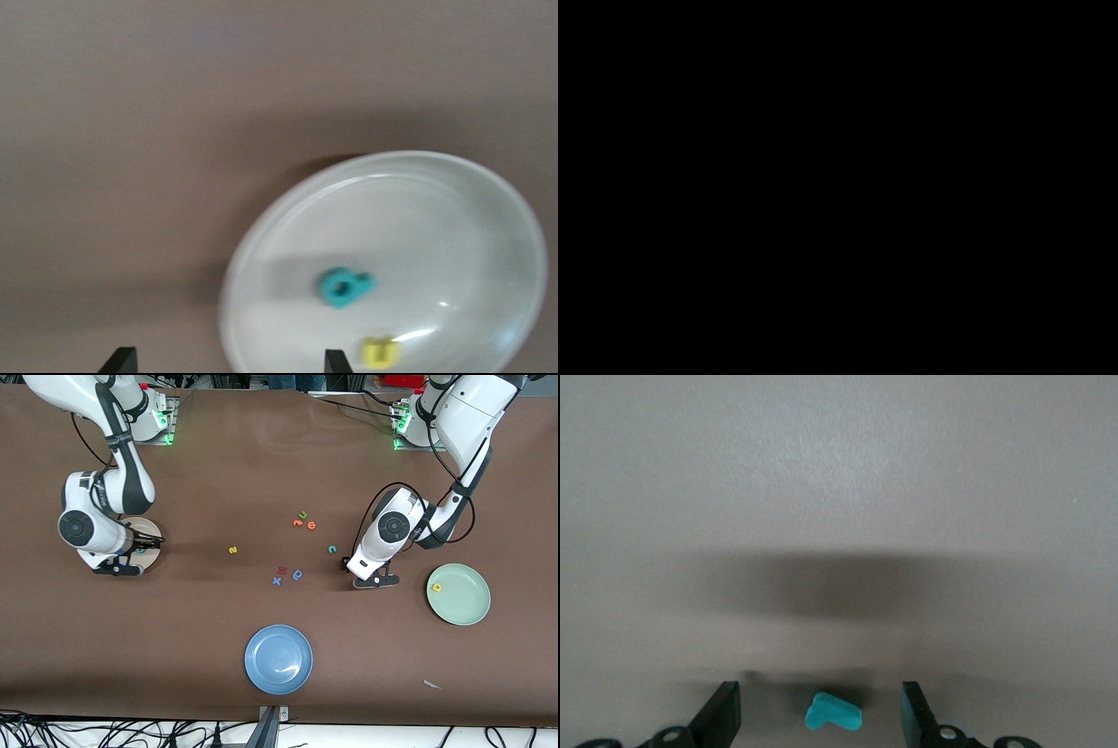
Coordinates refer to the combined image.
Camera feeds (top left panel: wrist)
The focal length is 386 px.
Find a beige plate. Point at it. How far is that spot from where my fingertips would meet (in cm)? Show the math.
Where the fingertips would meet: pixel (233, 363), depth ≈ 16.4 cm
Beige plate: pixel (456, 222), depth ≈ 23.6 cm
Forward = object depth - fingertip depth = 23.6 - 16.4 = 7.2 cm
Right of the fingertips ≈ 13.2 cm
Down from the fingertips ≈ -6.0 cm
Distance = √(forward² + right² + down²) = √(7.2² + 13.2² + (-6.0)²) = 16.2 cm
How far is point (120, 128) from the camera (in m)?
0.211
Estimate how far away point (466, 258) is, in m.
0.246
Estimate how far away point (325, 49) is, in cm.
20.3
